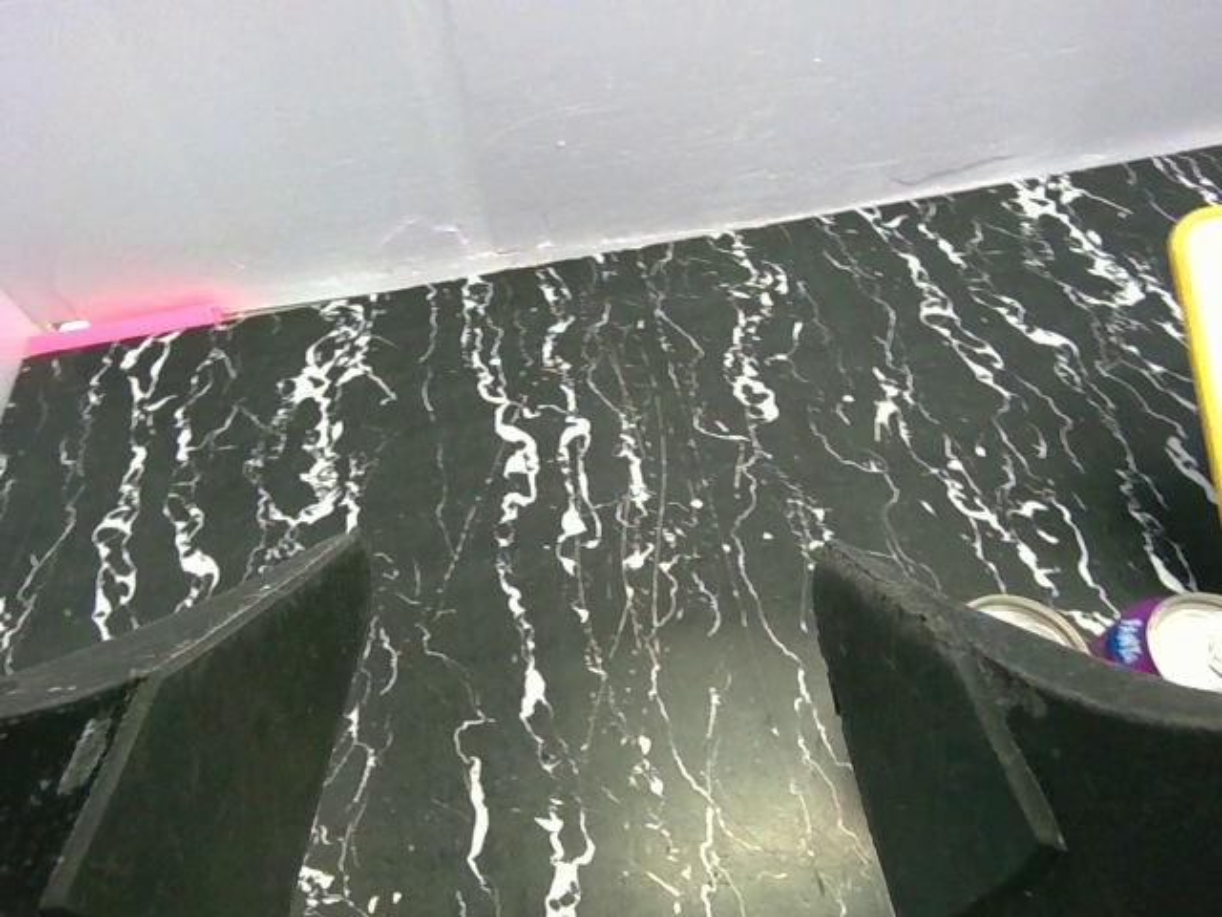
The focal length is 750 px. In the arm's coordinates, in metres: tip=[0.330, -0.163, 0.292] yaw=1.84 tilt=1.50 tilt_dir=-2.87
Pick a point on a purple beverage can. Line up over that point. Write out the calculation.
Purple beverage can: pixel (1169, 639)
Spot straight below the gripper: (627, 829)
Error right in the picture ≈ 0.218 m
Error up in the picture ≈ 0.047 m
Picture right, in the arm's axes = (cos(yaw), sin(yaw)) = (cos(1.84), sin(1.84)) = (-0.266, 0.964)
Picture up, in the arm's axes = (-sin(yaw), cos(yaw)) = (-0.964, -0.266)
Move = error right · picture right + error up · picture up = 0.218 · (-0.266, 0.964) + 0.047 · (-0.964, -0.266) = (-0.103, 0.198) m
Target = tip + move = (0.330, -0.163) + (-0.103, 0.198) = (0.227, 0.035) m
Length of the move = √((-0.103)² + 0.198²) = 0.223 m
Already lined up (within 0.02 m)? 0.223 ≥ 0.02, so no
